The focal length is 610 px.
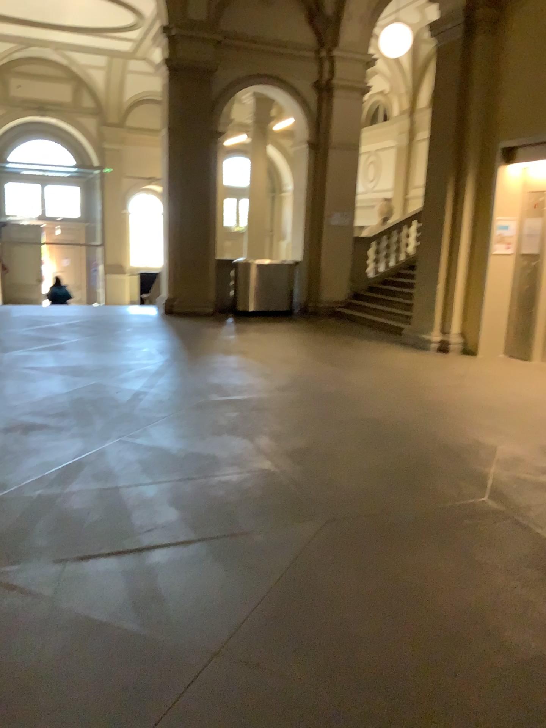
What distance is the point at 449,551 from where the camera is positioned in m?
2.88

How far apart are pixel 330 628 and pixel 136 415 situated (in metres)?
2.87

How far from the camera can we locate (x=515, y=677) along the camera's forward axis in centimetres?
206

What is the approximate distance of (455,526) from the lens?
315 cm

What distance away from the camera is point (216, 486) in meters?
3.52

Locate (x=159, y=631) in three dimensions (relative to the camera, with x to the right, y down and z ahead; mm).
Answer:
(-419, 983, 2219)

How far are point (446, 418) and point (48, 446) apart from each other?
10.0 ft

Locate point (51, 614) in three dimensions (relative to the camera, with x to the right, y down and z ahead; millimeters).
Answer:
(-838, 949, 2287)

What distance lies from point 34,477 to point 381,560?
204 centimetres

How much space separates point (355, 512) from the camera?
10.7 feet

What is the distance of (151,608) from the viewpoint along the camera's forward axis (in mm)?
2350

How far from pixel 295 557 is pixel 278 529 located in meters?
0.28

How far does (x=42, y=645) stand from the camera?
2117 millimetres

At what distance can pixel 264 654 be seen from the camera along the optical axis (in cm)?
211

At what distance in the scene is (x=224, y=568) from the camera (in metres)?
2.65

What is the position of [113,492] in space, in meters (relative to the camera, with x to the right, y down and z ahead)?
(-0.89, 0.72, 3.38)
